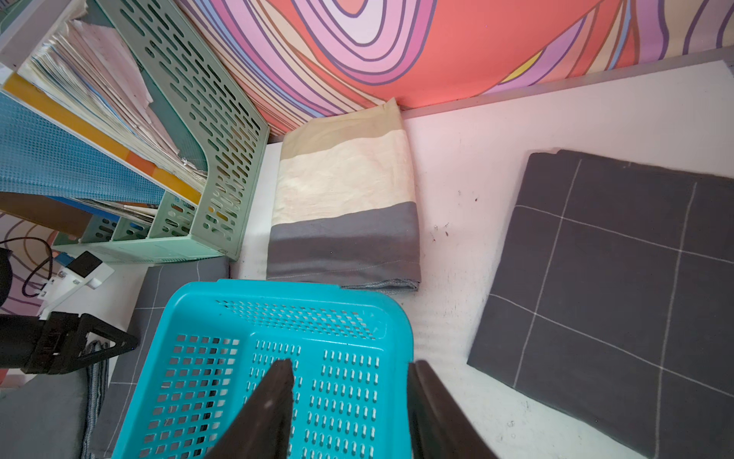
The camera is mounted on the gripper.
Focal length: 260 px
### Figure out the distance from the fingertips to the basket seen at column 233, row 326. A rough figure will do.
28 centimeters.

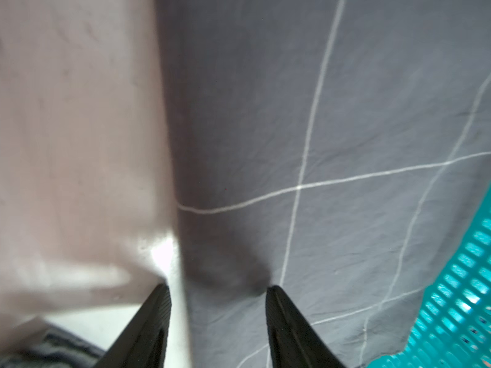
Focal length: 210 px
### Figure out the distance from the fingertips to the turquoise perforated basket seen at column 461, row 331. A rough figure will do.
19 centimeters.

